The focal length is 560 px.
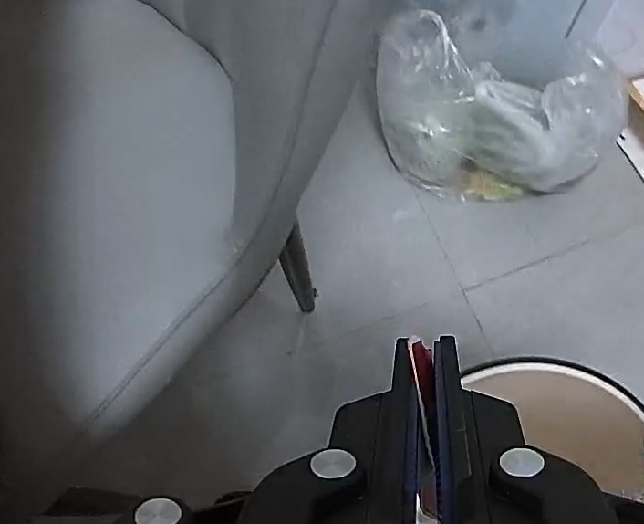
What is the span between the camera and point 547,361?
373mm

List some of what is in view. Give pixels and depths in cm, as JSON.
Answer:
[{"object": "bin", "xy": [554, 373], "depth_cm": 37.4}]

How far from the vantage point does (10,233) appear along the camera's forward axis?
1.229ft

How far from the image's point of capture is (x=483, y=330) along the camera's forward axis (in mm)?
800

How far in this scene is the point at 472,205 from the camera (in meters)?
0.878

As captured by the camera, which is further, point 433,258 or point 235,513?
point 433,258

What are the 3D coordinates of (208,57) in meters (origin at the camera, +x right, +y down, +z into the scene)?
(-0.100, -0.167, 0.443)

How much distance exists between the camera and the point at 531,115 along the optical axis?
0.718 m

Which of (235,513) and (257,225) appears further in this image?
(257,225)

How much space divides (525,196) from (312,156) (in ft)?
2.187

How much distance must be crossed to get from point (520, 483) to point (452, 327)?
74.9cm

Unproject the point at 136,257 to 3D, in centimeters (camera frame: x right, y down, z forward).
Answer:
(-12.8, -0.1, 37.1)

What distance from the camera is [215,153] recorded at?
402 millimetres

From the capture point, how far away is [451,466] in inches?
3.29

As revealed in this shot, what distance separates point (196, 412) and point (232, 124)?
470 mm

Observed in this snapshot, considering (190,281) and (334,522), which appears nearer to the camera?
(334,522)

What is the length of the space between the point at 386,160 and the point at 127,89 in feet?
1.815

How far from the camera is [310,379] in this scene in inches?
30.36
